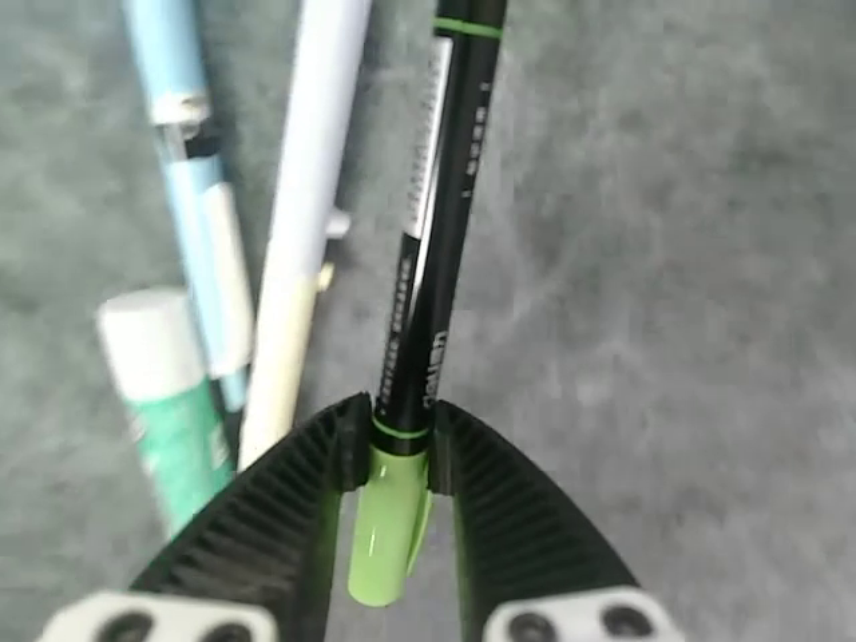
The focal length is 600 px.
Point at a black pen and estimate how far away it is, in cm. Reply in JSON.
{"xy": [468, 26], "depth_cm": 9.4}
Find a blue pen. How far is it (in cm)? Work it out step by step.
Location: (162, 26)
Edge pixels: (171, 207), (232, 194)
Span in the image = √((232 - 171)² + (207 - 194)²) = 62 px
Physical span ≈ 1.4 cm
Depth = focal length · physical span / span in the image = 600 · 1.4 / 62 = 13.5 cm
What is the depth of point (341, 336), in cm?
16.0
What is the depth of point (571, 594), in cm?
8.1
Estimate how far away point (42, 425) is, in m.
0.173
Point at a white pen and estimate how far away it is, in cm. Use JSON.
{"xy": [331, 36], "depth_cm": 12.6}
